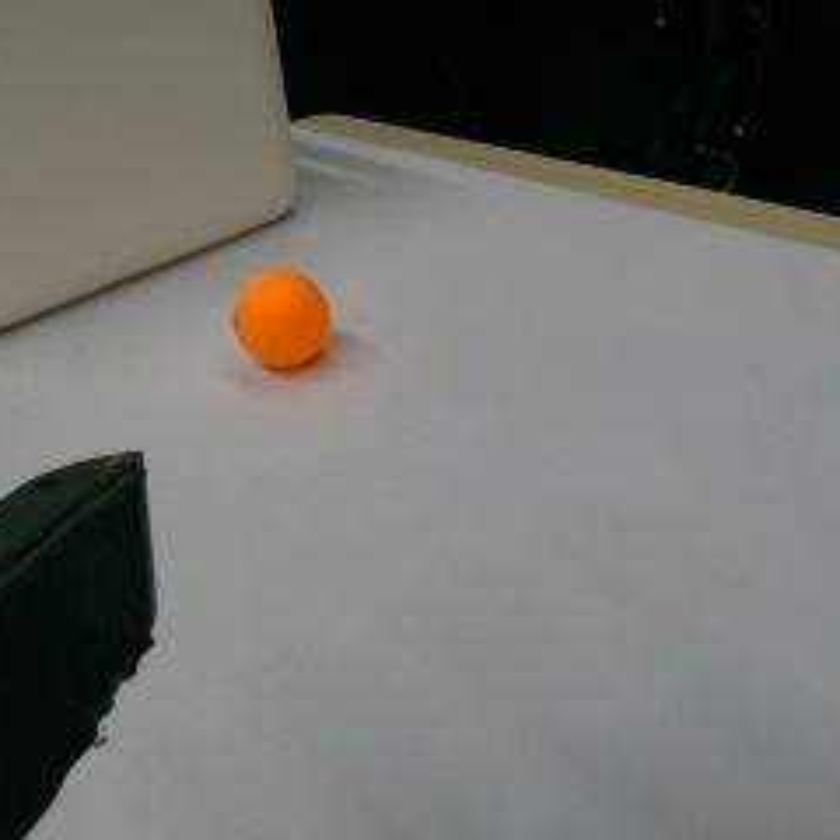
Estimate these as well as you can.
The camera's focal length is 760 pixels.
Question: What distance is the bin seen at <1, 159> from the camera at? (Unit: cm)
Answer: 34.0 cm

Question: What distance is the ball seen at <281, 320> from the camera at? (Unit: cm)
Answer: 30.6 cm

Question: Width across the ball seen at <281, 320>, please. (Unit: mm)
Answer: 38 mm

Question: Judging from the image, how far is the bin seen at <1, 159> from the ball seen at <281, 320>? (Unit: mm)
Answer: 158 mm

